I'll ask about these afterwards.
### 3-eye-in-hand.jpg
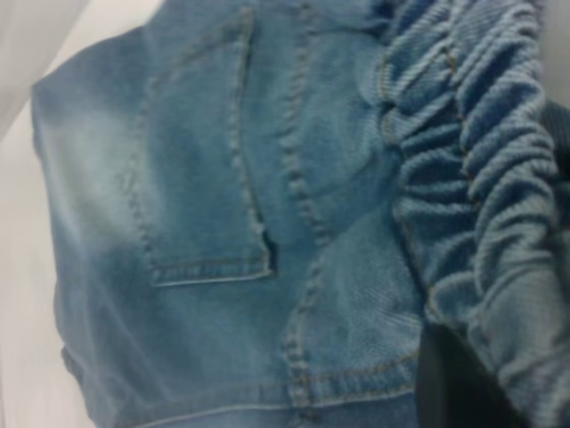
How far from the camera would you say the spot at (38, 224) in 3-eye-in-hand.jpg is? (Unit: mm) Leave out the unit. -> 617
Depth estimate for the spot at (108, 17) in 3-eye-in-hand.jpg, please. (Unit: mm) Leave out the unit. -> 440
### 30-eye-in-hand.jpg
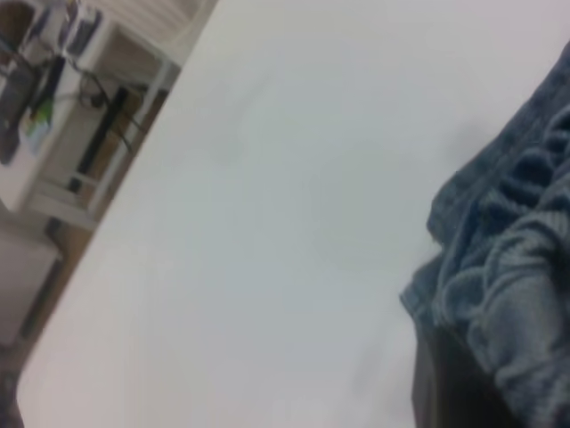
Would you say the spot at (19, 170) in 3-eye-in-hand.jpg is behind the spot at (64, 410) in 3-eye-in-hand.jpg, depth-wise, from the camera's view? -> Yes.
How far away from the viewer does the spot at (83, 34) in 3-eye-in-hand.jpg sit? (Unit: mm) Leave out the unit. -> 495
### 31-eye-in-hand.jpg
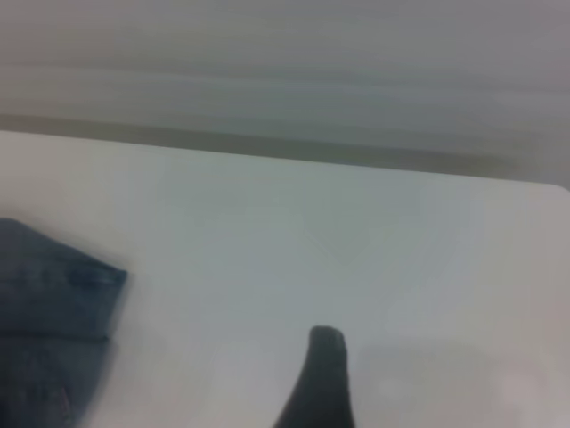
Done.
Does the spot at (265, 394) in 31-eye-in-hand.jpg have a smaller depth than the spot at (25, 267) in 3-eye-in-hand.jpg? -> Yes.
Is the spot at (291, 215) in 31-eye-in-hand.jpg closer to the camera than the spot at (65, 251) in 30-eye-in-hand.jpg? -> Yes.
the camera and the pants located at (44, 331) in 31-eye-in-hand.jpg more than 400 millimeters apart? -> Yes.
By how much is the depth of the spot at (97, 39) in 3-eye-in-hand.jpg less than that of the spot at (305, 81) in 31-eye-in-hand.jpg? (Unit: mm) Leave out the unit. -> 107
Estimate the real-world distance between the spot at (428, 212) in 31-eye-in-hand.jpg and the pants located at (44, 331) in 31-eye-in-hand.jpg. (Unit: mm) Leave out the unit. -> 389
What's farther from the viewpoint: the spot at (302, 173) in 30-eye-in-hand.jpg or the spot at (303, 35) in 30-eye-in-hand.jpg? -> spot at (303, 35) in 30-eye-in-hand.jpg
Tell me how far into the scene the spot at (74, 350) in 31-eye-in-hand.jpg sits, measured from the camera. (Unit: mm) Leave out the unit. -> 492
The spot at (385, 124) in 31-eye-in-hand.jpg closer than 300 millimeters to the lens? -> No.
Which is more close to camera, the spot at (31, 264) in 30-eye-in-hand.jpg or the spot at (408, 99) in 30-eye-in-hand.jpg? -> spot at (408, 99) in 30-eye-in-hand.jpg
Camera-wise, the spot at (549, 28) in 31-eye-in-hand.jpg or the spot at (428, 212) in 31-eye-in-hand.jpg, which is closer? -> spot at (549, 28) in 31-eye-in-hand.jpg
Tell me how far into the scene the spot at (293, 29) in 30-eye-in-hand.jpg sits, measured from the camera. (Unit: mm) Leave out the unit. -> 510
